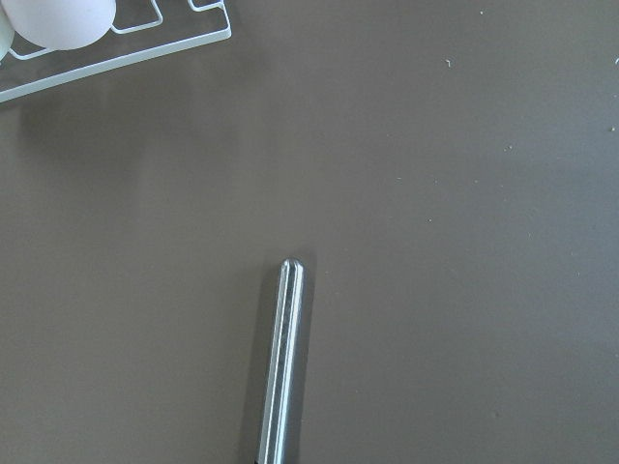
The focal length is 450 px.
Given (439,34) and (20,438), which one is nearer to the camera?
(20,438)

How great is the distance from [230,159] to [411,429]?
11.68 inches

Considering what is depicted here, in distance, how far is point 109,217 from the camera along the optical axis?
0.40m

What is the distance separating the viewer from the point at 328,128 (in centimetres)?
42.2

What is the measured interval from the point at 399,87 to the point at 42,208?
345 millimetres

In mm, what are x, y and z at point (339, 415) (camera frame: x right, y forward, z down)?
(27, 404, 162)

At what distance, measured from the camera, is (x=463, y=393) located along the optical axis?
0.41 metres

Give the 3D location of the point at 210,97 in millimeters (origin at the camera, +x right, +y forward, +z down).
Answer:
(-92, 416, -127)

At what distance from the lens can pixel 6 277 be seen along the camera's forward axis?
0.39 metres

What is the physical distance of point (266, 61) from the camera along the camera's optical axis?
1.385 ft

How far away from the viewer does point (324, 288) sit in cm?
41.1

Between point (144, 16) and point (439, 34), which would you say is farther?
point (439, 34)

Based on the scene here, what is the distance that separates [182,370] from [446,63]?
1.242ft

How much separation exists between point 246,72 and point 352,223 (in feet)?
0.57

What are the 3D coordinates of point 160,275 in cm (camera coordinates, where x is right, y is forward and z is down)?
(-13.3, 40.0, 3.7)

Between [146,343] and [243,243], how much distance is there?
122 mm

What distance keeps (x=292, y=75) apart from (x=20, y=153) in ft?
0.83

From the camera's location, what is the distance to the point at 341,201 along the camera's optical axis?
41.8cm

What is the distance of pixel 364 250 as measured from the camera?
41.7 cm

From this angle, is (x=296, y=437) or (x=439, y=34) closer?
(x=296, y=437)

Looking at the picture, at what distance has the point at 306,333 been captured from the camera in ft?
1.34
